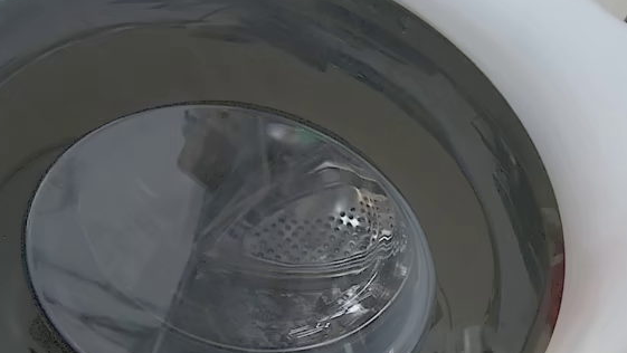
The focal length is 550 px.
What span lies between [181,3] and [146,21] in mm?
22

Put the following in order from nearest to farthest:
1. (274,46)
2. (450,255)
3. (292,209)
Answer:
(274,46) → (450,255) → (292,209)

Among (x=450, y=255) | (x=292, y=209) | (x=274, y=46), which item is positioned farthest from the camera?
(x=292, y=209)

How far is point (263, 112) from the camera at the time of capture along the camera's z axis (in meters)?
0.36

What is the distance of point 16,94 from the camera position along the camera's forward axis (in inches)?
14.35

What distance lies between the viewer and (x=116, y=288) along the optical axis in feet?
1.60

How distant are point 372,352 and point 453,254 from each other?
0.15 m

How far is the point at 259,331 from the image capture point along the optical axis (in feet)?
1.70

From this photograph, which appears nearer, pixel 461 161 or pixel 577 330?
pixel 461 161

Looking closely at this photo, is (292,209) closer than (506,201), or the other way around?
(506,201)

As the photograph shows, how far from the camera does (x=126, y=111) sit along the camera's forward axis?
0.37 m

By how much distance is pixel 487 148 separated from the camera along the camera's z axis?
1.144 ft

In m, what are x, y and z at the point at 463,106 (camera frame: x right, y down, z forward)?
(0.092, -0.044, 0.339)

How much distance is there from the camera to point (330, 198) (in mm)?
456

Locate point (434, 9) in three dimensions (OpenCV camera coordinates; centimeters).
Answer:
(7.6, -10.5, 35.4)

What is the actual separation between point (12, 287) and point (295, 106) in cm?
25.2

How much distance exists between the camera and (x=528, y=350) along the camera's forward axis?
16.58 inches

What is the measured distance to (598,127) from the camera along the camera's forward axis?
368mm

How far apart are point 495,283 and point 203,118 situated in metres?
0.24

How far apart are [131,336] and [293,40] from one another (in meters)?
0.31

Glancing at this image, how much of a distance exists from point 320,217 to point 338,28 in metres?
0.18

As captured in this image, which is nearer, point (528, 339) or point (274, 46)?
point (274, 46)

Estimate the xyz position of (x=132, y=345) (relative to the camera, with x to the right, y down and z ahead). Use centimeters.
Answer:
(-15.2, 14.8, 50.6)
